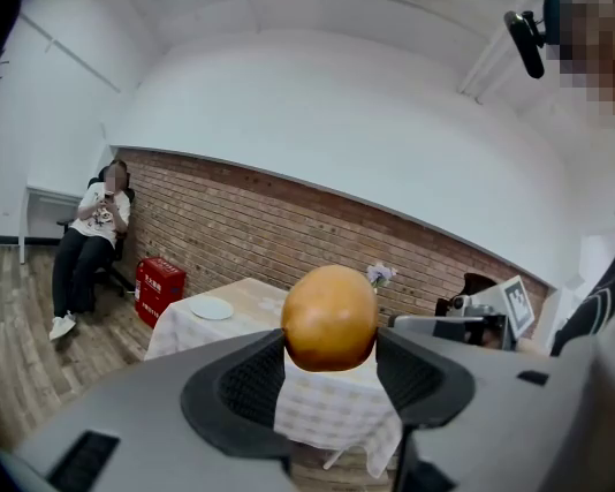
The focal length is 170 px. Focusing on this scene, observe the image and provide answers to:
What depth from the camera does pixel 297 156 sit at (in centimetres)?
106.7

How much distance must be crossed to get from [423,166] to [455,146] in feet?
1.23

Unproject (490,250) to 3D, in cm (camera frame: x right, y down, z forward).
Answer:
(133.5, 4.0, 87.9)

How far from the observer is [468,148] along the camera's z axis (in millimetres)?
891

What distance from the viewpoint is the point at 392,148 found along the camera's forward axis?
0.98m

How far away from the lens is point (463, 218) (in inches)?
35.93

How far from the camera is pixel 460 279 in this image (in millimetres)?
1025

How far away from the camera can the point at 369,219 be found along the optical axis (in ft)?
3.70

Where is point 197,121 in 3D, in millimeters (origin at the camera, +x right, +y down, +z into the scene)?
(-967, -1041, 1193)

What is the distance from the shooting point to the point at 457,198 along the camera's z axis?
3.009 ft

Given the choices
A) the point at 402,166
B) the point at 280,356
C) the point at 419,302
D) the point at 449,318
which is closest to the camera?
the point at 280,356

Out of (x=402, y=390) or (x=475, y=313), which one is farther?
(x=475, y=313)

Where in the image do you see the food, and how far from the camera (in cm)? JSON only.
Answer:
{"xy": [329, 317], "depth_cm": 10.6}

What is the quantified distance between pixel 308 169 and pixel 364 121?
54.2cm

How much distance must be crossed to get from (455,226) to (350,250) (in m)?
0.75

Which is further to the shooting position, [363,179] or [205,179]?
[205,179]

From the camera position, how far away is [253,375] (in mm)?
81

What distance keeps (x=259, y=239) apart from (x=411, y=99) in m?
1.59
